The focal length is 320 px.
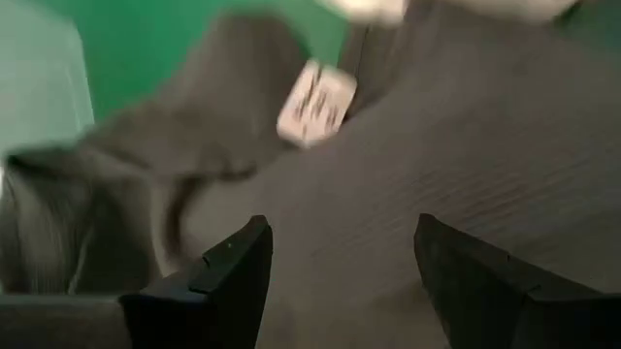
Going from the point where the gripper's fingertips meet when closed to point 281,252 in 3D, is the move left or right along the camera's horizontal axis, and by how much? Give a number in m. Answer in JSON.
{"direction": "left", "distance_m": 0.029}

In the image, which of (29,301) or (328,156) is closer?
(29,301)

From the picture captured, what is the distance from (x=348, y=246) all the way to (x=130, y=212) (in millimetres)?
156

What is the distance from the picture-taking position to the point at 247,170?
0.22m

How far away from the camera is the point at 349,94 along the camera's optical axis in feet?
0.67

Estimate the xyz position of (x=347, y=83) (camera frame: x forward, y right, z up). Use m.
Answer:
(0.205, 0.022, 0.061)

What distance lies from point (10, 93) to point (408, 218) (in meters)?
0.31

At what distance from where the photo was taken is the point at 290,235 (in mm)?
189

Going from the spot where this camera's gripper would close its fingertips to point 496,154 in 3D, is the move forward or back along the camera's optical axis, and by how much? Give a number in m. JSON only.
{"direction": "forward", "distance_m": 0.052}

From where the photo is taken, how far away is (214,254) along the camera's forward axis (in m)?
0.07

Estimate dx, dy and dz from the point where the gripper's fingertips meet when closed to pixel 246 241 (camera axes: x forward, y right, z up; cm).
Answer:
(-2.7, -2.8, 0.2)

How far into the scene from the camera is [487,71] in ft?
0.58

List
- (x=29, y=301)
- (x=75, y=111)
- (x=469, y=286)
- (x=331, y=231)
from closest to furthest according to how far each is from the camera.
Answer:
(x=29, y=301)
(x=469, y=286)
(x=331, y=231)
(x=75, y=111)

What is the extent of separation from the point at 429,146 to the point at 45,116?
28.7 cm

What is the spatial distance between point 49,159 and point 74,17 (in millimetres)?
123

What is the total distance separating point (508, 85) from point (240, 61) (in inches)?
6.55

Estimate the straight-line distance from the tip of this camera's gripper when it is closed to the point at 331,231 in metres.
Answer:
0.07

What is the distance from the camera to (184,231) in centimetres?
21.2

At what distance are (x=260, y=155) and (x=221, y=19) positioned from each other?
9.7 centimetres

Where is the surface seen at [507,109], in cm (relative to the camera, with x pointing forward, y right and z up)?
(16.9, 10.5, 3.7)

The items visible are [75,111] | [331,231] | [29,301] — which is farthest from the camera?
[75,111]

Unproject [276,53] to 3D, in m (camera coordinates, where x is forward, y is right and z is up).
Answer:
(0.215, -0.026, 0.085)

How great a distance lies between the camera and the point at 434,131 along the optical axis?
0.575 ft

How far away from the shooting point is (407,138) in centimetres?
18.1

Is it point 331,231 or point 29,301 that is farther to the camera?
point 331,231

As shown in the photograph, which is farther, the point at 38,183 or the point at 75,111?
the point at 75,111

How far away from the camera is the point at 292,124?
0.21 meters
